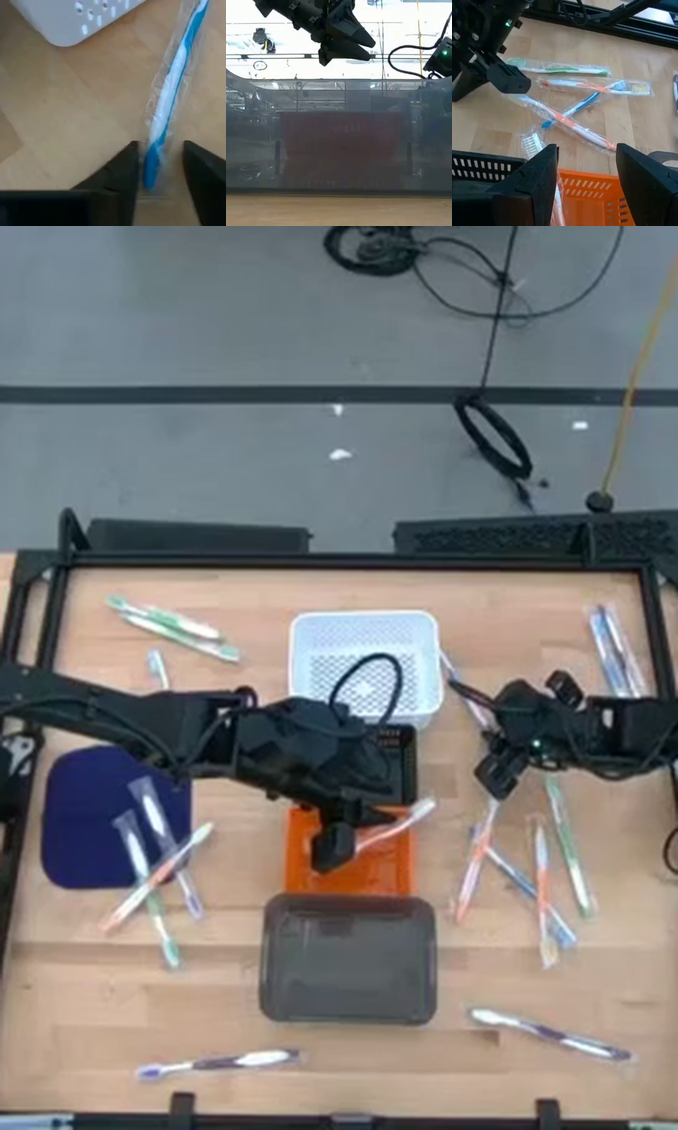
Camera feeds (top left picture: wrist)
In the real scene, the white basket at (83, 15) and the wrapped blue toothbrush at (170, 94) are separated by 6.7 cm, point to point.
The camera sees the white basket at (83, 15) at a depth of 11.8 cm.
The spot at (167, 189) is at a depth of 9.9 cm.
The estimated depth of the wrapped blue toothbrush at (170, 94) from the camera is 11.4 cm.
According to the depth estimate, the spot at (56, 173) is 10.7 cm from the camera.
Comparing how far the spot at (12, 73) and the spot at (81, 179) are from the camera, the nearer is the spot at (81, 179).
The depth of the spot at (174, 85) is 11.5 cm.
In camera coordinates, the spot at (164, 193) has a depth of 9.8 cm.
